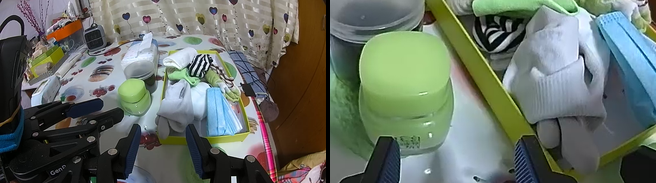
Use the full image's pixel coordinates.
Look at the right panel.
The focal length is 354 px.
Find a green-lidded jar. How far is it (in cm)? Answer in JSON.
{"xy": [404, 89], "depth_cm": 17.1}
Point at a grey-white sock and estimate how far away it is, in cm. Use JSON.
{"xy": [559, 78], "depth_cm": 17.5}
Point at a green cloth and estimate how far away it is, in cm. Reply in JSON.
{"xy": [507, 1], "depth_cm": 23.1}
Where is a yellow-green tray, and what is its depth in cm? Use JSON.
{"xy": [479, 60], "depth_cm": 23.0}
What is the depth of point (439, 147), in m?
0.216
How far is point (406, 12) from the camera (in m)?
0.213
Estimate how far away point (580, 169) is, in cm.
16.4
